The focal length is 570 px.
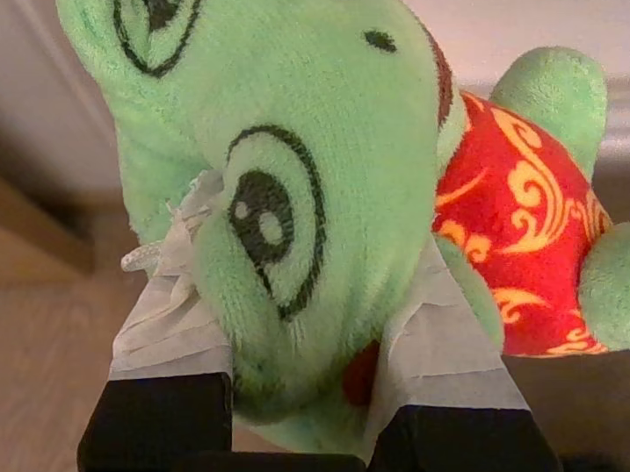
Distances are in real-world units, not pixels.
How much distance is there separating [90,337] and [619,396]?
65.6 cm

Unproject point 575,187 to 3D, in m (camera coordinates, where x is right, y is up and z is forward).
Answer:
(0.066, 0.013, 0.155)

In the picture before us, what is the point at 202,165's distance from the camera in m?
0.12

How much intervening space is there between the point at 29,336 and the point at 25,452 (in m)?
0.14

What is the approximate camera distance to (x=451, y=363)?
0.301 feet

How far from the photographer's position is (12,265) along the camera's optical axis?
60.0 centimetres

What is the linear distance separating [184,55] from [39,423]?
71.2 cm

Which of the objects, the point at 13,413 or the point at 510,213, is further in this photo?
the point at 13,413

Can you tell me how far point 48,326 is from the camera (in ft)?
2.32

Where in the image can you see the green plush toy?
(305, 90)

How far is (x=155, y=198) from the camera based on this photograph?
0.446ft

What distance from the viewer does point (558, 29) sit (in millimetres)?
783

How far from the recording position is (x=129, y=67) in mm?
108

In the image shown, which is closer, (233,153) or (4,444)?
(233,153)

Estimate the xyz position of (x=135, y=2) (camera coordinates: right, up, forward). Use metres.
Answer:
(-0.036, 0.047, 0.109)

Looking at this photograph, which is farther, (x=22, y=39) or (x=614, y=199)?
(x=614, y=199)

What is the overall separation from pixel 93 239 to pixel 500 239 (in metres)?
0.68

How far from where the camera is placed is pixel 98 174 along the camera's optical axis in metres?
0.65
